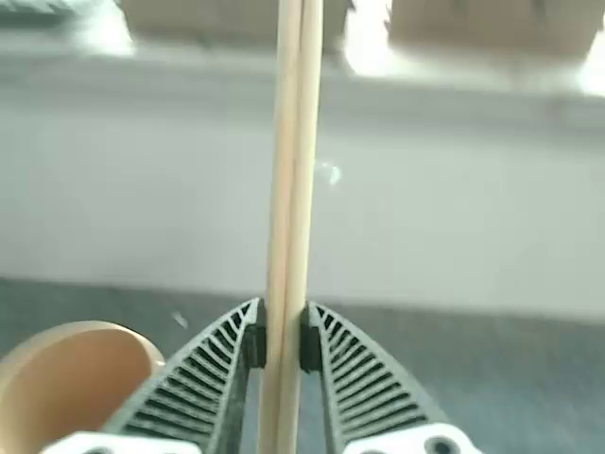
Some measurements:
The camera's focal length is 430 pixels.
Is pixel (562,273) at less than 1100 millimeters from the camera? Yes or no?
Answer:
Yes.
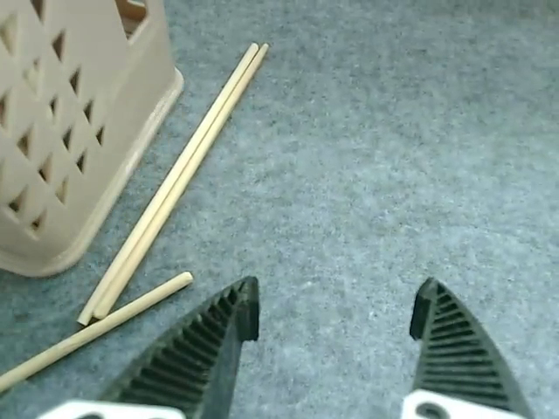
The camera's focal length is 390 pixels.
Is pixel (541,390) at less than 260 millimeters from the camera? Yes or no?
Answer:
Yes.
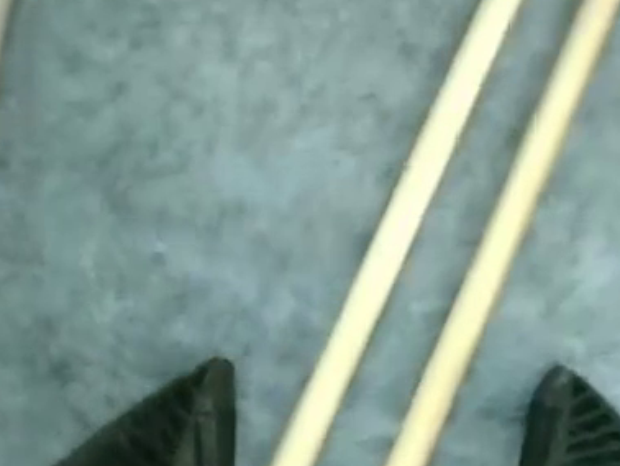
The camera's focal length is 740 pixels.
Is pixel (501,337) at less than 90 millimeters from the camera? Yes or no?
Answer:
No.
